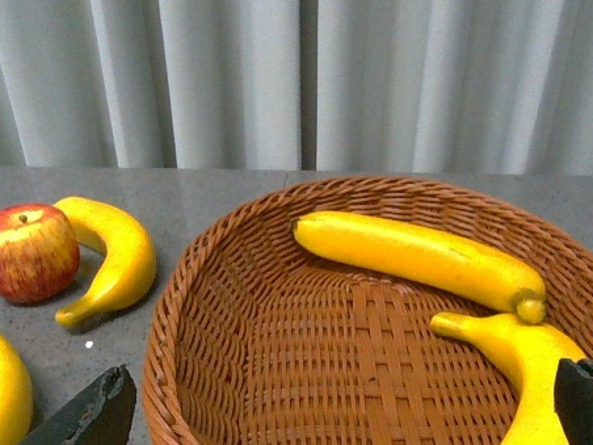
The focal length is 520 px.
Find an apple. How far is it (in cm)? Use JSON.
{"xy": [25, 242], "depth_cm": 36.7}
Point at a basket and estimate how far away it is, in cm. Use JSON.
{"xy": [326, 429], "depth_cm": 27.6}
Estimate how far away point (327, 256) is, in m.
0.394
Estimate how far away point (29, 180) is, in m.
0.614
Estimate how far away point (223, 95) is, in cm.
63.2
